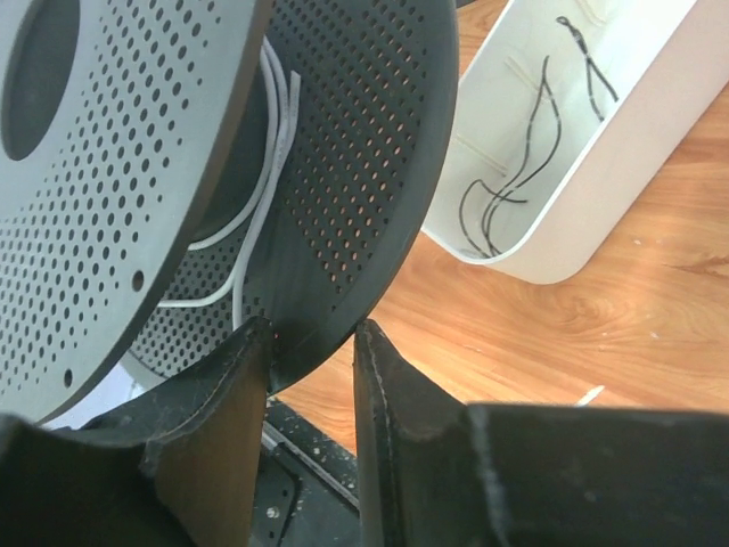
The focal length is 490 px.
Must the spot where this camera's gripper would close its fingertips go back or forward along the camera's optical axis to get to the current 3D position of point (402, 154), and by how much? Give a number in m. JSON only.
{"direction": "back", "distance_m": 0.021}

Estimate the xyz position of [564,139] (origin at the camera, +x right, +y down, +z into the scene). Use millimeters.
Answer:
(132, -89, 335)

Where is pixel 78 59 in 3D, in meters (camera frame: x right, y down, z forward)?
(-0.076, -0.056, 0.122)

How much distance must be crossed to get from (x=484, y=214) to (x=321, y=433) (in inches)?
9.80

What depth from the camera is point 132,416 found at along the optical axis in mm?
74

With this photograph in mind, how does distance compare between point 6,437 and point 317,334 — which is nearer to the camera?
point 6,437

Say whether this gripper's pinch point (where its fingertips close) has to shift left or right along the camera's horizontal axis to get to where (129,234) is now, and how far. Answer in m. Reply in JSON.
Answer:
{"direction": "left", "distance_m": 0.032}

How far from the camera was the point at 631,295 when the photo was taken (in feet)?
0.951

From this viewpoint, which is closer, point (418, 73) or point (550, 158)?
point (418, 73)

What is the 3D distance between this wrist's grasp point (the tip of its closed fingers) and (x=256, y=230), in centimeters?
3.4

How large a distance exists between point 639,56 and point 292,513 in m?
0.432

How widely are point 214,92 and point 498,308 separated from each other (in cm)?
28.6

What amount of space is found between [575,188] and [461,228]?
0.087m

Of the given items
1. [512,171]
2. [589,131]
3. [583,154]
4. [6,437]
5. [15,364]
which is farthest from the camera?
[512,171]

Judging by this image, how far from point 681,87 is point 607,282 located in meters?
0.109

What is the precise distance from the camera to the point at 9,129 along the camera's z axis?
150 mm

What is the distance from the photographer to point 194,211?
91 millimetres

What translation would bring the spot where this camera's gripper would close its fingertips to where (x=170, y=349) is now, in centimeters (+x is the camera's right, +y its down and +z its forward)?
(-4.9, 0.9, 1.7)

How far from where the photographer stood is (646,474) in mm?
32

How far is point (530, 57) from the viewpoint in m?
0.317

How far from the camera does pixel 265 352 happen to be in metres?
0.133

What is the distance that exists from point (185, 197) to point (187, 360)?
84mm

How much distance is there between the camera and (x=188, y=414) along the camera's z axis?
7.6cm

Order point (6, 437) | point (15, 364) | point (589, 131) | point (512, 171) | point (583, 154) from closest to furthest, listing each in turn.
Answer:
1. point (6, 437)
2. point (15, 364)
3. point (583, 154)
4. point (589, 131)
5. point (512, 171)

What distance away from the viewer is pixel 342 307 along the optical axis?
0.131 metres

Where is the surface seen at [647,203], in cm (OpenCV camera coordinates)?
(16.3, -4.1, 29.5)

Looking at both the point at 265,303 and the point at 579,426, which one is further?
the point at 265,303
